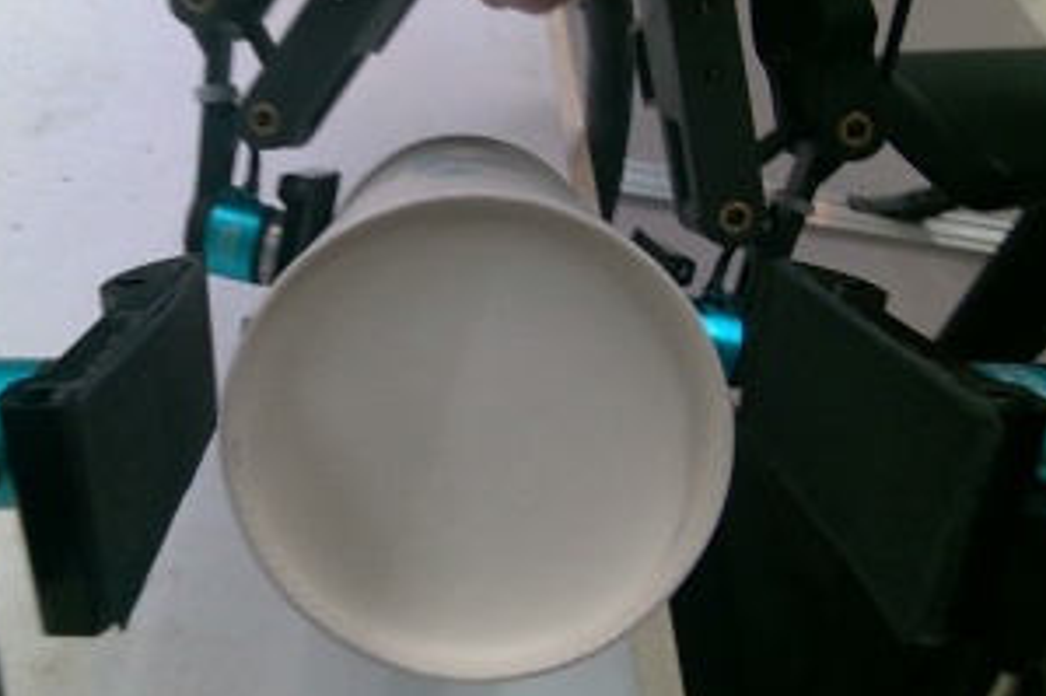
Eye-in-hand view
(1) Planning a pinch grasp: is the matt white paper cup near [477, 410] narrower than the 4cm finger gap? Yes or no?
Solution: no
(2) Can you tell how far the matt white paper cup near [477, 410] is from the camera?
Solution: 8cm
